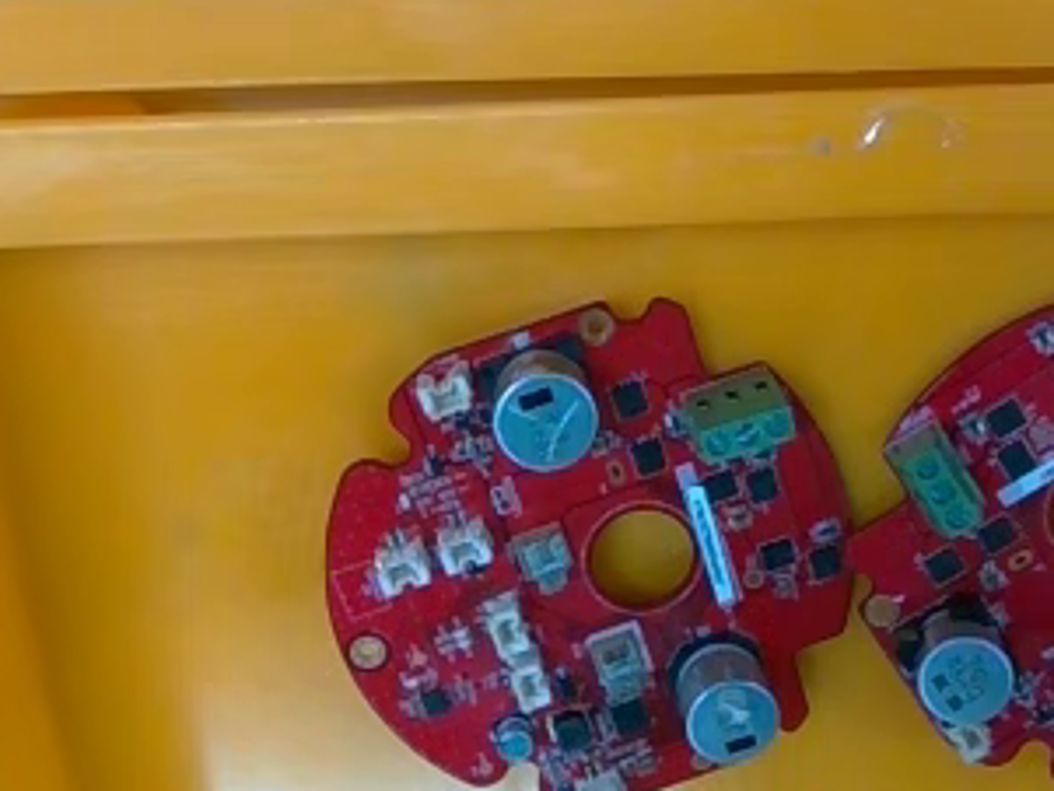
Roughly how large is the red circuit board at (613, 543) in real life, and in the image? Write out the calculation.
Real size ≈ 9.1 cm
Opposite edges: (351, 670), (824, 441)
Apparent size = sqrt((824 - 351)^2 + (670 - 441)^2) = 526 px
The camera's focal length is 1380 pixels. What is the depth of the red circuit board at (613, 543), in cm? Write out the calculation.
Depth = focal length * real size / apparent size = 1380 * 9.1 / 526 = 23.9 cm
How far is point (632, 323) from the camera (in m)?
0.23
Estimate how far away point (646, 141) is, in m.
0.16
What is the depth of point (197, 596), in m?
0.25
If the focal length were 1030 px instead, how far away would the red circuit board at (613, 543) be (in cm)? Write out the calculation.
Depth = focal length * real size / apparent size = 1030 * 9.1 / 526 = 17.8 cm
